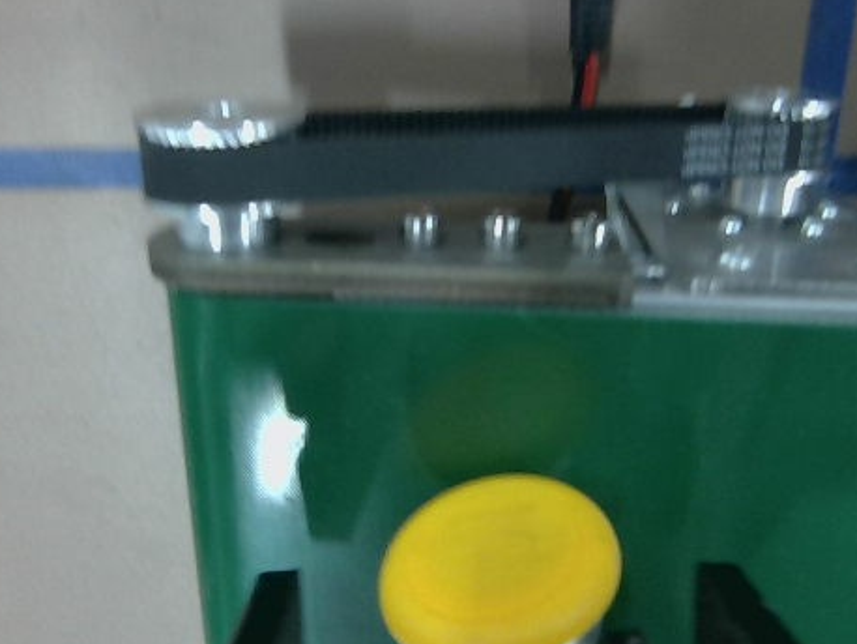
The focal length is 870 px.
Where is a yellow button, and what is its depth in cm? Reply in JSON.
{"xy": [502, 570], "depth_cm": 14.8}
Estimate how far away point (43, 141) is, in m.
0.210
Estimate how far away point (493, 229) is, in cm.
14.8
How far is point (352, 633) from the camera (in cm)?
16.8
